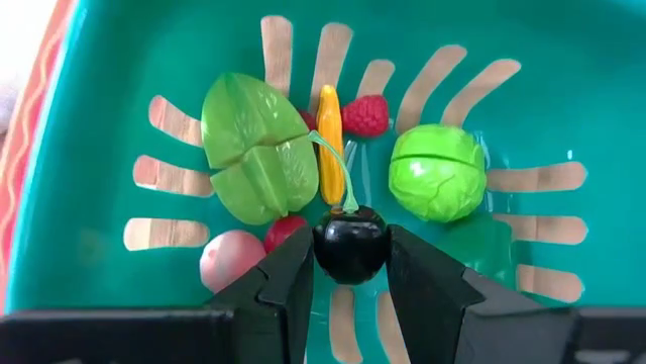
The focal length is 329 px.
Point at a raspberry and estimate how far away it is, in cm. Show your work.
Position in the image: (364, 114)
Endpoints: (342, 119), (388, 114)
Span in pixels = √((388 - 342)² + (119 - 114)²) = 46 px
True span ≈ 2.5 cm
Depth = focal length · true span / span in pixels = 329 · 2.5 / 46 = 17.9 cm
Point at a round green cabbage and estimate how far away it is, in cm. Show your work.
Position in the image: (437, 173)
Endpoints: (438, 123), (438, 221)
Span in pixels = 221 - 123 = 98 px
True span ≈ 4.9 cm
Depth = focal length · true span / span in pixels = 329 · 4.9 / 98 = 16.5 cm
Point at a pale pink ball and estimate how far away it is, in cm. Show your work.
Position in the image: (233, 259)
Endpoints: (201, 279), (254, 236)
Span in pixels = √((254 - 201)² + (279 - 236)²) = 68 px
True span ≈ 3.1 cm
Depth = focal length · true span / span in pixels = 329 · 3.1 / 68 = 15.0 cm
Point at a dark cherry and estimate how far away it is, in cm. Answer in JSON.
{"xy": [351, 246], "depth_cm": 9.8}
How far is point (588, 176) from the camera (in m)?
0.151
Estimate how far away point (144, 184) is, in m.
0.139
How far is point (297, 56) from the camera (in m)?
0.157
